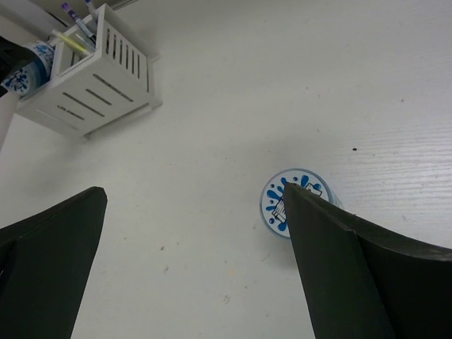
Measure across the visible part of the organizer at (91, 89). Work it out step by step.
Real size ≈ 20.7 cm
Edges: (53, 130), (142, 40)
Size in the image = √((142 - 53)² + (130 - 40)²) = 127 px
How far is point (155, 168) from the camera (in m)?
0.459
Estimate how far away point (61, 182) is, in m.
0.565
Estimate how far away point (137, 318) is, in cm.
38.4
